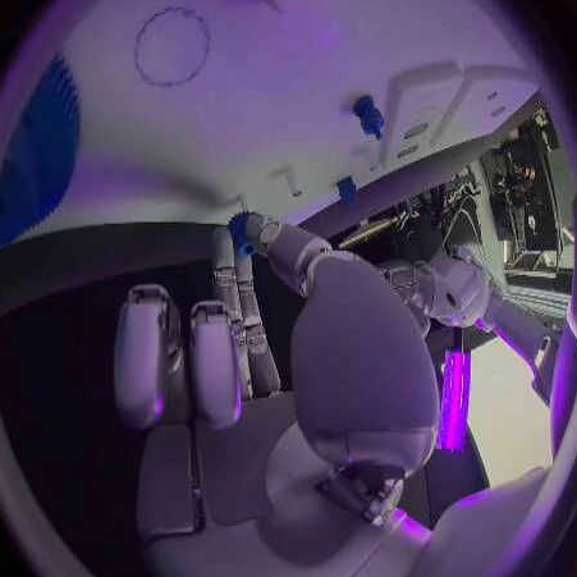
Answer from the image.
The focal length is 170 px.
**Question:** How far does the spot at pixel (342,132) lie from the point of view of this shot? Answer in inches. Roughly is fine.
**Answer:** Roughly 4 in

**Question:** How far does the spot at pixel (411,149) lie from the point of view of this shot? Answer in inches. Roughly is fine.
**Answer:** Roughly 5 in

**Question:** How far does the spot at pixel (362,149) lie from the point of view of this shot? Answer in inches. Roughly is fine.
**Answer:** Roughly 5 in

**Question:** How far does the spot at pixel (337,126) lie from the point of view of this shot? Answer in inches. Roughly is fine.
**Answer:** Roughly 4 in

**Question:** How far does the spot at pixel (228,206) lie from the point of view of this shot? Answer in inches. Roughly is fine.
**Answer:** Roughly 5 in

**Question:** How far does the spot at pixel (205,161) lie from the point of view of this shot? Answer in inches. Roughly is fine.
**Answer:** Roughly 3 in

